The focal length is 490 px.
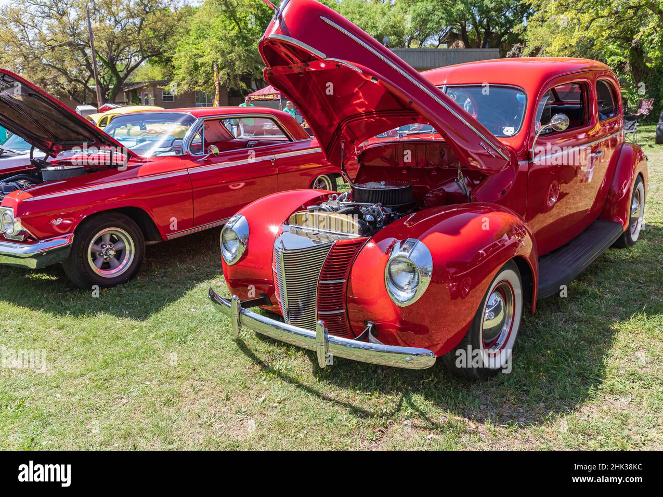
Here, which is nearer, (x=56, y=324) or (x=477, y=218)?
(x=477, y=218)

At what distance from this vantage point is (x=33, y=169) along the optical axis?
6.17m

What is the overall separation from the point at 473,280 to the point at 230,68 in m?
31.9

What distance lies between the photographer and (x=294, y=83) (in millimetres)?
3478

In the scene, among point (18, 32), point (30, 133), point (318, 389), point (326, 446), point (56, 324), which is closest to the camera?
point (326, 446)

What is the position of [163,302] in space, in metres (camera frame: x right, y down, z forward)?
(-1.59, 0.51, 4.59)

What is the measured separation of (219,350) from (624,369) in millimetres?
2881

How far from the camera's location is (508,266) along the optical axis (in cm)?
310

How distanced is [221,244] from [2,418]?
175 centimetres

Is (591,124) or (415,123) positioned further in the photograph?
(591,124)

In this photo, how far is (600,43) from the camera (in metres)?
16.3

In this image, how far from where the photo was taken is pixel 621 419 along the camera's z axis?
2.83m

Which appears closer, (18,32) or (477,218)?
(477,218)

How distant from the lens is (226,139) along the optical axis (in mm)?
6465

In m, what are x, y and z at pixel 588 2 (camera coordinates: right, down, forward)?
(7.99, -7.64, 15.11)

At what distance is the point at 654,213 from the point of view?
6.70 meters

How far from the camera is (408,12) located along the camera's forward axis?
124ft

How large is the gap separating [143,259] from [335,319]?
3065mm

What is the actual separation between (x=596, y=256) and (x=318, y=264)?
2.66 m

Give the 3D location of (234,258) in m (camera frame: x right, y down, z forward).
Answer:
(-0.72, 0.08, 3.60)

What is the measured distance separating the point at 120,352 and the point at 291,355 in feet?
4.36

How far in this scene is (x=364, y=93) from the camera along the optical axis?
3.44m

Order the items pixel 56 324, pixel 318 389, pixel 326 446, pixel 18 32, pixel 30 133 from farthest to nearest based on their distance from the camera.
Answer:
pixel 18 32, pixel 30 133, pixel 56 324, pixel 318 389, pixel 326 446
